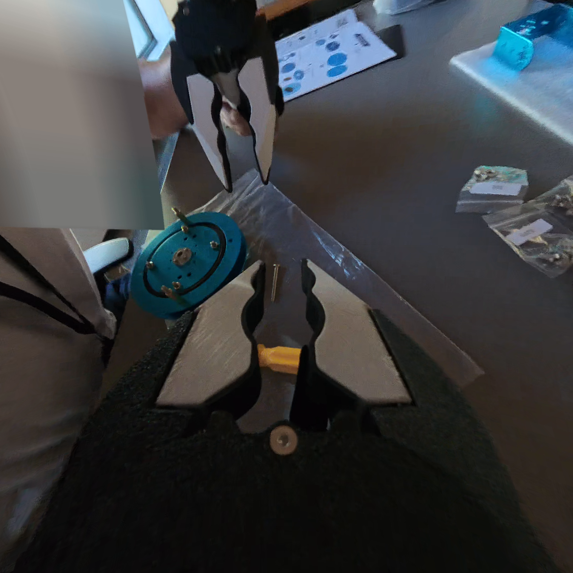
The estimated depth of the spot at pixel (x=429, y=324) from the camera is 16 cm.
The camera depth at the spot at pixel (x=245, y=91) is 21 cm.
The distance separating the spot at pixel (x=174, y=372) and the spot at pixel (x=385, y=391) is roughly 6 cm.
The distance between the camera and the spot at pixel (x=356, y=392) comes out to 6 cm.
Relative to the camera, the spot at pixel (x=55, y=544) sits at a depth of 4 cm.
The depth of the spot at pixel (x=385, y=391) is 7 cm.
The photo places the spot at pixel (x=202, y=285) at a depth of 21 cm.
